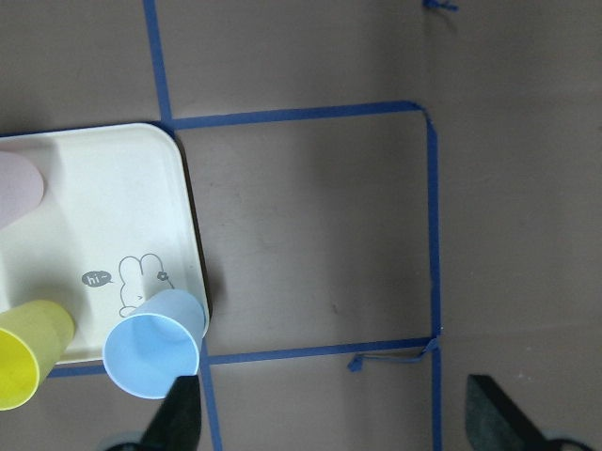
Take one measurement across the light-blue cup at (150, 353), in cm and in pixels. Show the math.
True span ≈ 9.4 cm
Edge pixels: (114, 382), (203, 312)
Span in pixels = √((203 − 114)² + (382 − 312)²) = 113 px
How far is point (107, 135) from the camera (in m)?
0.39
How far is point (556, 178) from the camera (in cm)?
41.6
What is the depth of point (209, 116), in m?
0.39
